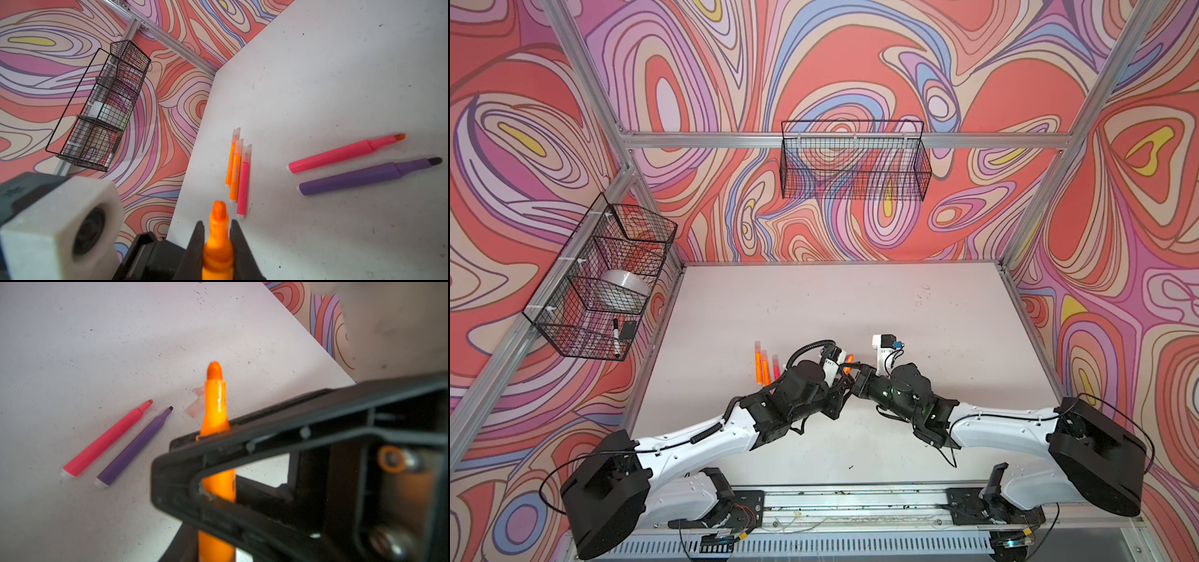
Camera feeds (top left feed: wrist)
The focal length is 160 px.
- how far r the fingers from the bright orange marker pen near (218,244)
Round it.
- 1 in.
